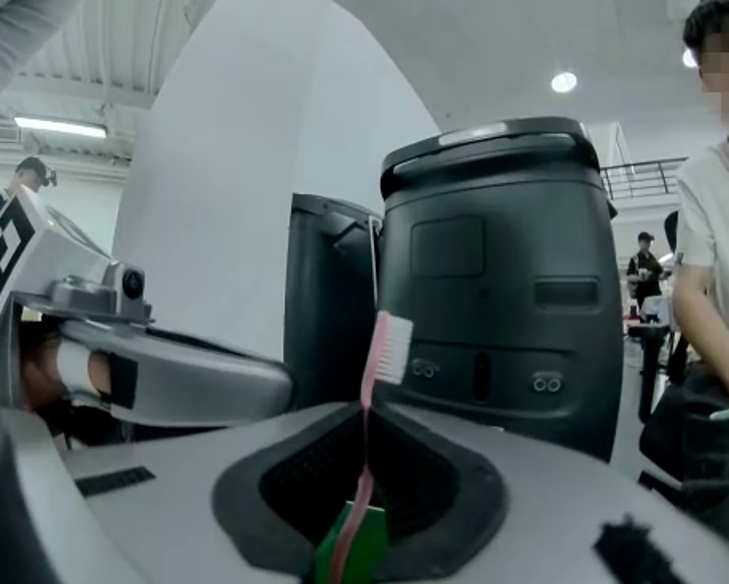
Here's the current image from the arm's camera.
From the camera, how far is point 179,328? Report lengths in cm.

26.2 cm

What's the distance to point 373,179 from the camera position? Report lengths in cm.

174.3 cm

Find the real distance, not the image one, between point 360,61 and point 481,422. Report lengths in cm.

263.5 cm

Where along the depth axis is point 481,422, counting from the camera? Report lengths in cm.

39.8 cm

